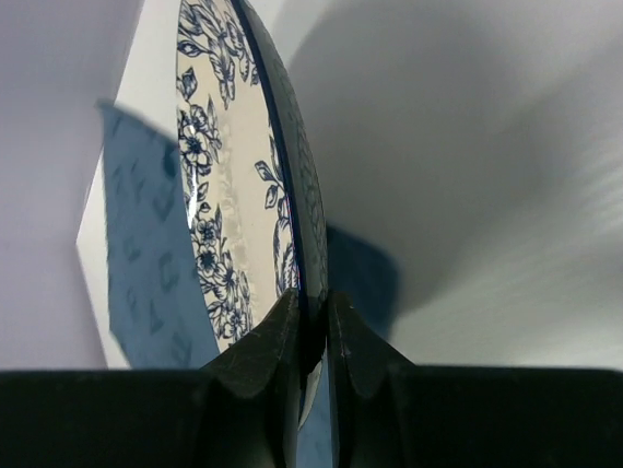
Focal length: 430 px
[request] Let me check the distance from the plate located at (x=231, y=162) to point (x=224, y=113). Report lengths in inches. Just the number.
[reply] 1.0
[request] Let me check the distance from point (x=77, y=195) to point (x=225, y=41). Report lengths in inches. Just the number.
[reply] 29.8
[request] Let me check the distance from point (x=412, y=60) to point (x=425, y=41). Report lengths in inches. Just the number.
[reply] 0.4
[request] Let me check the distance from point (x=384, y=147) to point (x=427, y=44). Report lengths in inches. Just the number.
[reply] 2.1
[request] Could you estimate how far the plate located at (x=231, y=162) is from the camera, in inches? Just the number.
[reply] 8.6
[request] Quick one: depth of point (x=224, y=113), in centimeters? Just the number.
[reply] 21.8
